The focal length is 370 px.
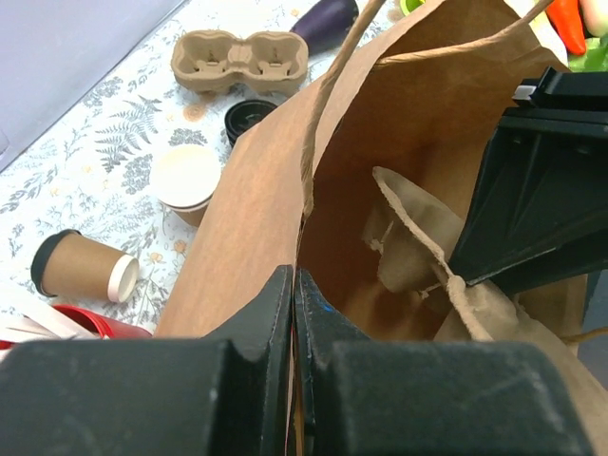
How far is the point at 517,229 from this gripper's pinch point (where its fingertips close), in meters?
0.104

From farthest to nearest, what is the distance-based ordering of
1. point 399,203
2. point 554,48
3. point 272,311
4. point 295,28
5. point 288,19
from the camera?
point 288,19
point 295,28
point 554,48
point 399,203
point 272,311

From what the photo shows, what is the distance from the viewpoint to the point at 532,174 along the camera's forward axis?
0.528 feet

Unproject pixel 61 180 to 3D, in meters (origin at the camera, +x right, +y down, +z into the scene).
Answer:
(-0.368, -0.079, 0.577)

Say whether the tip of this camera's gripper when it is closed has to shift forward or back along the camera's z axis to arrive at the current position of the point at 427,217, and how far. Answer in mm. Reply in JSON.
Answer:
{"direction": "forward", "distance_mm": 77}

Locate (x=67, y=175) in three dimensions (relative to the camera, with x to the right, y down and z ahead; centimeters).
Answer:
(-36.0, -8.8, 58.1)

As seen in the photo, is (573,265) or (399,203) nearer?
(573,265)

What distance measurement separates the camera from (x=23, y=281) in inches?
20.34

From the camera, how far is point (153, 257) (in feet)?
1.735

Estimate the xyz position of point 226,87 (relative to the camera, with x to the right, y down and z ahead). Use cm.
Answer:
(-11.6, -23.7, 61.4)

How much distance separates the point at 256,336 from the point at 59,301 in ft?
1.751

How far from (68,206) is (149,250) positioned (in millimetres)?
152

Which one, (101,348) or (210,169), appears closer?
(101,348)

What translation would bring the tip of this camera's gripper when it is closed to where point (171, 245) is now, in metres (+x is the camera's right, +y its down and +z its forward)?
(-0.179, 0.002, 0.386)

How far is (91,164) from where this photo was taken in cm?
58.7

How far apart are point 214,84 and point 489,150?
501mm

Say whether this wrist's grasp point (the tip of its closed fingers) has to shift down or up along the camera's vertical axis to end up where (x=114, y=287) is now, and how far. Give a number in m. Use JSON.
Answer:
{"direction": "down", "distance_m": 0.051}

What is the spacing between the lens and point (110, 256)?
0.460 metres

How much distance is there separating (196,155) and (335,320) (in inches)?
16.48

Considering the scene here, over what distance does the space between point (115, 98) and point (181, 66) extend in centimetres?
14.2

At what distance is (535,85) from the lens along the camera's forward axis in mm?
158

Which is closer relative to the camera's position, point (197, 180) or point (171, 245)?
point (197, 180)

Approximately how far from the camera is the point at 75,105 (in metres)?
0.631

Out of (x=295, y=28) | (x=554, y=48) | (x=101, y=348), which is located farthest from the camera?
(x=295, y=28)

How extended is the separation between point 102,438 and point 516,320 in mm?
205

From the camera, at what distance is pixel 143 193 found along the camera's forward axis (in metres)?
0.567

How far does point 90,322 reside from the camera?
1.237 feet
